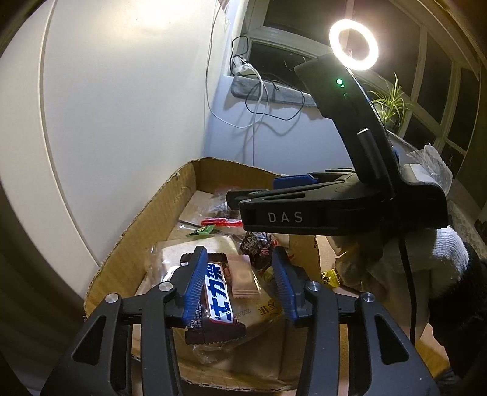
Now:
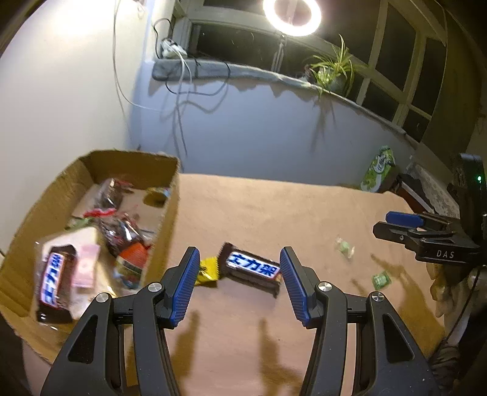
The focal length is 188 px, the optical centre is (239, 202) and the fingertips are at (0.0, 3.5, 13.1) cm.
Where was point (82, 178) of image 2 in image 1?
[190, 182]
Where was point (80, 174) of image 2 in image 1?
[189, 178]
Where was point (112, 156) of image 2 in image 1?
[224, 165]
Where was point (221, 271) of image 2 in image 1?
[337, 280]
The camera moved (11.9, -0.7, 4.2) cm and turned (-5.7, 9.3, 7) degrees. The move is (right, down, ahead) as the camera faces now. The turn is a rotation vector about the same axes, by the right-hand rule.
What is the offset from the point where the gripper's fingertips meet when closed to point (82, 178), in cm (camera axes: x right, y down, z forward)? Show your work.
In image 1: (190, 182)
Lens distortion: too large to triangulate
Depth by eye ≈ 20.9 cm
Right of the camera ≈ -24.0 cm
Down from the camera ≈ -3.6 cm
Offset = (right, down, depth) - fingertips = (-24.0, -3.6, 20.9) - (0.0, 3.5, 13.1) = (-24.0, -7.1, 7.8) cm
Is that point where the fingertips would close? no
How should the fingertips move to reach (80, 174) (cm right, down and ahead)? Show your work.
In image 1: (189, 178)
Lens distortion: too large to triangulate
Depth by eye ≈ 20.3 cm
Right of the camera ≈ -23.9 cm
Down from the camera ≈ -4.2 cm
Offset = (right, down, depth) - fingertips = (-23.9, -4.2, 20.3) - (0.0, 3.5, 13.1) = (-23.9, -7.7, 7.2) cm
Is that point where the fingertips would close? no
